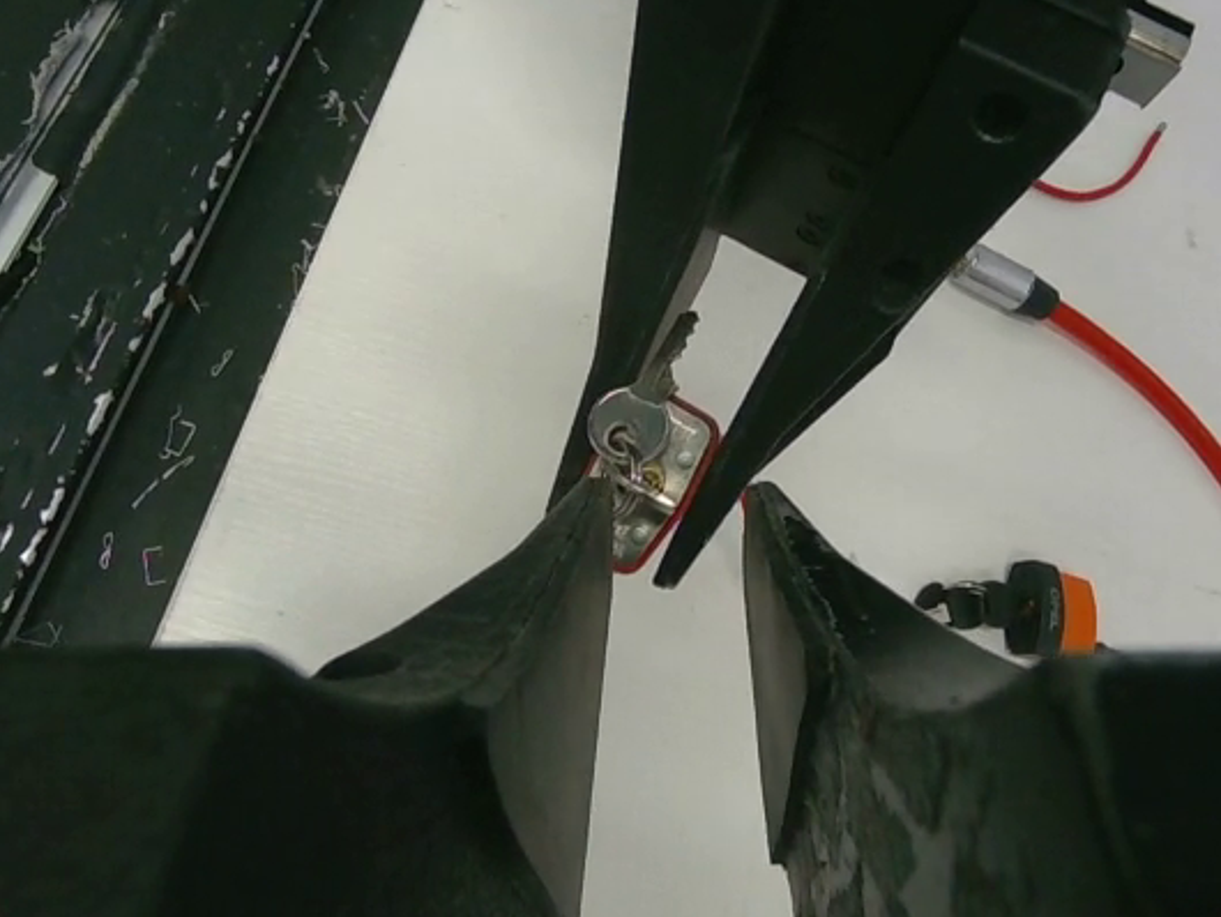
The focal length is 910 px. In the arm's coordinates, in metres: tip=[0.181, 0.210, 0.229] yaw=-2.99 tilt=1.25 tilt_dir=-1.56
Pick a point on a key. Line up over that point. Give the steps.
Key: at (630, 434)
Where the gripper would land: (648, 520)
Offset right in the image ≈ -0.005 m
Offset up in the image ≈ 0.016 m
Image right, in the arm's axes = (cos(yaw), sin(yaw)) = (cos(-2.99), sin(-2.99)) = (-0.989, -0.151)
Image up, in the arm's axes = (-sin(yaw), cos(yaw)) = (0.151, -0.989)
Move = offset right · image right + offset up · image up = -0.005 · (-0.989, -0.151) + 0.016 · (0.151, -0.989) = (0.007, -0.015) m
Goal = tip + move = (0.181, 0.210) + (0.007, -0.015) = (0.188, 0.195) m
Distance to move = √(0.007² + (-0.015)²) = 0.017 m
Lined up before the move (within 0.02 m)? 0.017 < 0.02, so yes
